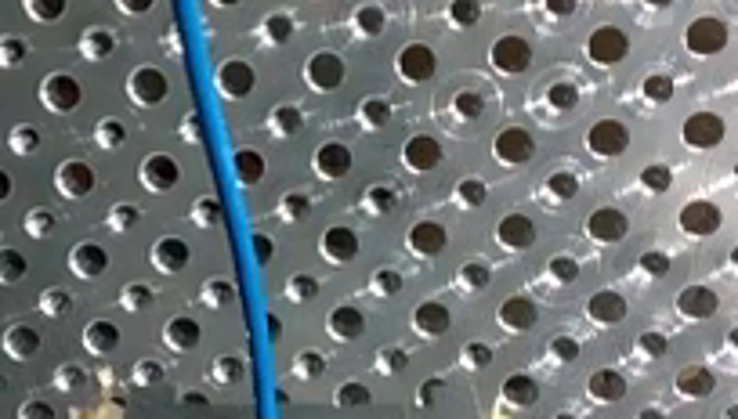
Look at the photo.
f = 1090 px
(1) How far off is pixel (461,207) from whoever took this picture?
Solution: ~9.9 in
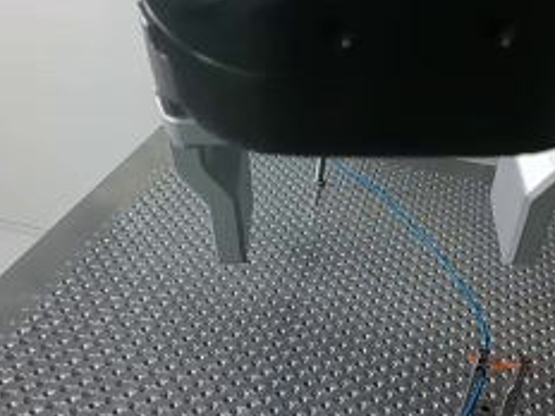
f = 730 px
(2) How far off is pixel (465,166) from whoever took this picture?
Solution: ~41.1 in
